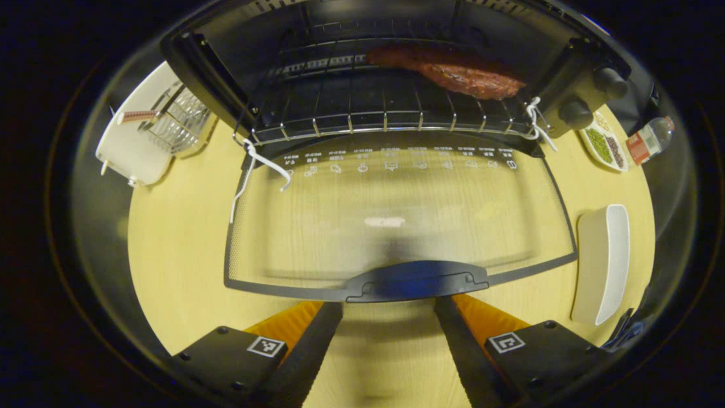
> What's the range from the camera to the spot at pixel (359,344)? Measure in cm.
Approx. 14.4cm.
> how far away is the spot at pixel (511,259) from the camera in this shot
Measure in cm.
Approx. 14.5cm.
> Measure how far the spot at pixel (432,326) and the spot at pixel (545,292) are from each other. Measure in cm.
Approx. 13.0cm.
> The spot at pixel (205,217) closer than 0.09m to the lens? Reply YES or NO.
NO.
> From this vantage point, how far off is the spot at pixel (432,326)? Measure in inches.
Approx. 5.6in.
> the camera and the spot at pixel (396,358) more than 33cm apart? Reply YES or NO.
NO.
